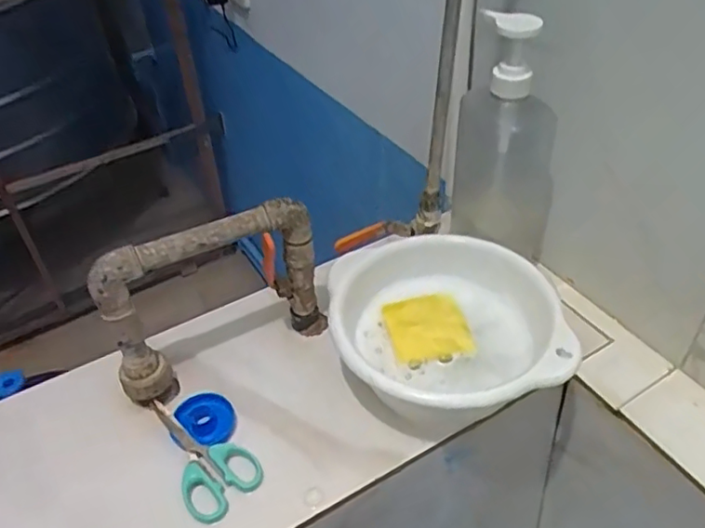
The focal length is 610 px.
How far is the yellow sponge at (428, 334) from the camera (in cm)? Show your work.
Opposite edges: (391, 343), (465, 319)
Physical size ≈ 7.6 cm
Size in the image = √((465 − 391)² + (343 − 319)²) = 78 px
Distance = focal length × physical size / size in the image = 610 × 7.6 / 78 = 59.4 cm
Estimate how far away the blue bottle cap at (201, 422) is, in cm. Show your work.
Opposite edges: (187, 398), (227, 441)
Physical size ≈ 5.4 cm
Size in the image = √((227 − 187)² + (441 − 398)²) = 59 px
Distance = focal length × physical size / size in the image = 610 × 5.4 / 59 = 55.8 cm
